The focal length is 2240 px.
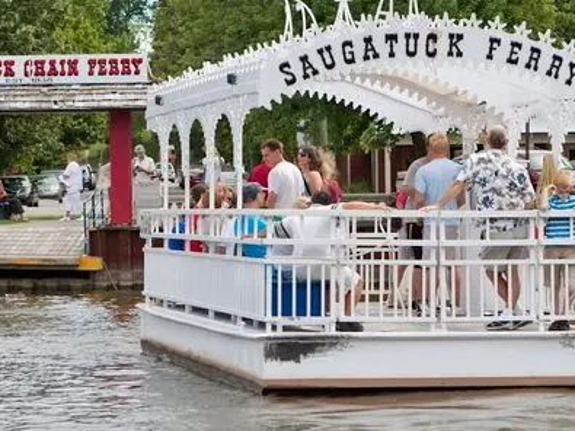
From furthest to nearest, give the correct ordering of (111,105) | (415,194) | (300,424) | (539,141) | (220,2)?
(539,141), (220,2), (111,105), (415,194), (300,424)

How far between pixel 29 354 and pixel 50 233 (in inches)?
722

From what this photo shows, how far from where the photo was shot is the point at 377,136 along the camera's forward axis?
48.2 metres

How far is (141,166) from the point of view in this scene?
44.0m

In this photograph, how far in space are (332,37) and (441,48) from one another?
1039 mm

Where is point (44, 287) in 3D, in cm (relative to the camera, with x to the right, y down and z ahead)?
(-470, 139, 4327)

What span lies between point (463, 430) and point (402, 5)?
101 ft

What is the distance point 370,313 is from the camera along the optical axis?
72.7ft

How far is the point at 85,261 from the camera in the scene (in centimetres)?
4282

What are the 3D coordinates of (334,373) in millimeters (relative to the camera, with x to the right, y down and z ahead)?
(424, 1439, 20396)

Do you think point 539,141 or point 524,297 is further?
point 539,141

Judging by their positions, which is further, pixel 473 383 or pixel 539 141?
pixel 539 141

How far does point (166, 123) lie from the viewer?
2611 cm

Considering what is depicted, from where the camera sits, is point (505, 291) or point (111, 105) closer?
point (505, 291)

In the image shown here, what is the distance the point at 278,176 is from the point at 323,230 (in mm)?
1752

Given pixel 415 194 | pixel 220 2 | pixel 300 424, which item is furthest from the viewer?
pixel 220 2

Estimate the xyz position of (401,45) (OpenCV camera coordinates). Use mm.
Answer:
(1068, -1595, 21013)

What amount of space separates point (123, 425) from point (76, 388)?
3.61m

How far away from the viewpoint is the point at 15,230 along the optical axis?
45.6m

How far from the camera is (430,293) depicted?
20.6 metres

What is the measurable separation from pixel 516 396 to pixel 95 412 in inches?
150

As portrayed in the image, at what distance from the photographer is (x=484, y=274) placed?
67.8ft

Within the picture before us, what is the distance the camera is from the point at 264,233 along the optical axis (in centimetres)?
2130
